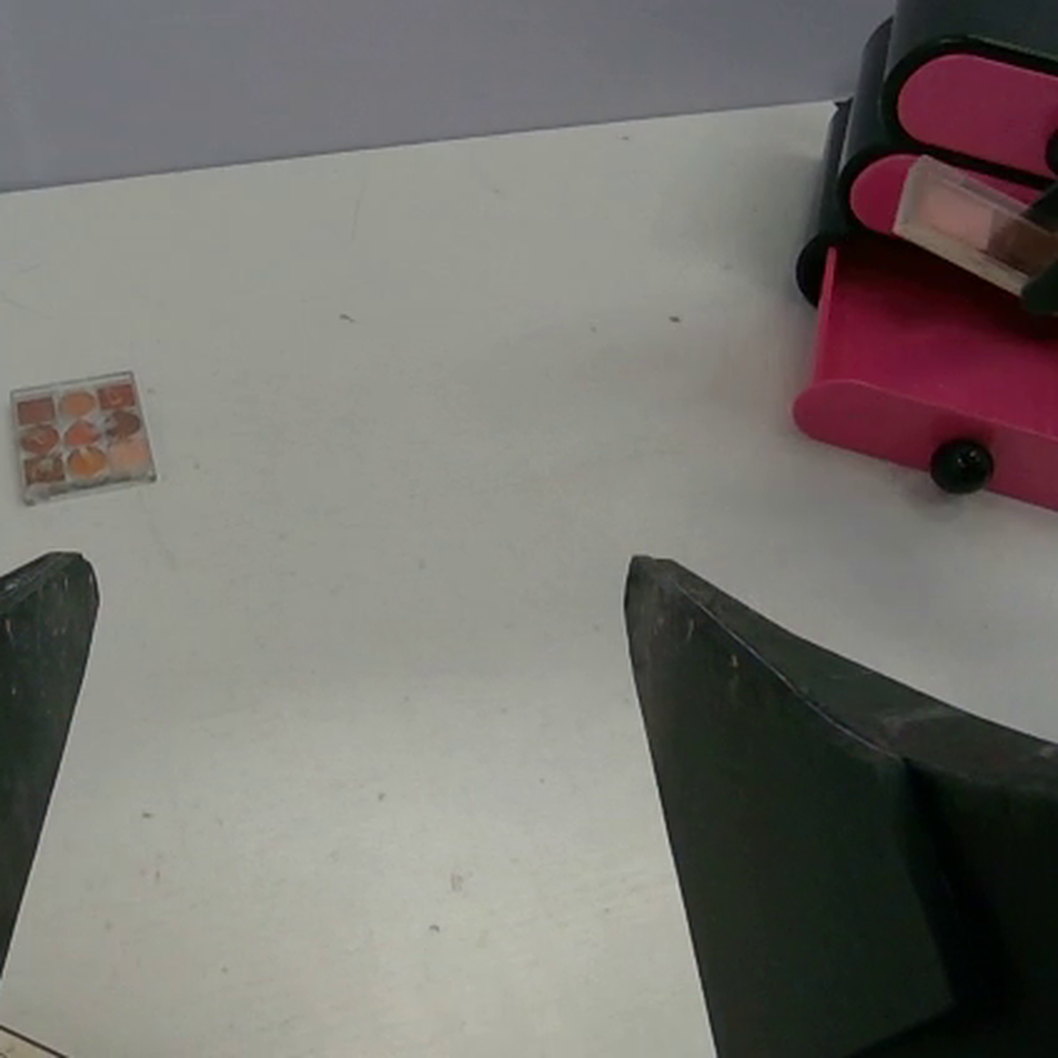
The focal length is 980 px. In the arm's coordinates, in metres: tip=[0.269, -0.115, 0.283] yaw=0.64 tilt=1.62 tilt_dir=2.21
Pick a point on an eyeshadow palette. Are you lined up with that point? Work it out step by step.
Eyeshadow palette: pixel (78, 427)
Going straight down, the gripper lands at: (304, 1018)
Gap right in the image ≈ -0.135 m
Gap up in the image ≈ 0.271 m
Image right, in the arm's axes = (cos(yaw), sin(yaw)) = (cos(0.64), sin(0.64)) = (0.802, 0.597)
Image up, in the arm's axes = (-sin(yaw), cos(yaw)) = (-0.597, 0.802)
Move = gap right · image right + gap up · image up = -0.135 · (0.802, 0.597) + 0.271 · (-0.597, 0.802) = (-0.270, 0.137) m
Target = tip + move = (0.269, -0.115) + (-0.270, 0.137) = (-0.001, 0.022) m
Distance to move = √((-0.270)² + 0.137²) = 0.303 m
Lined up (within 0.02 m)? 0.303 ≥ 0.02, so no
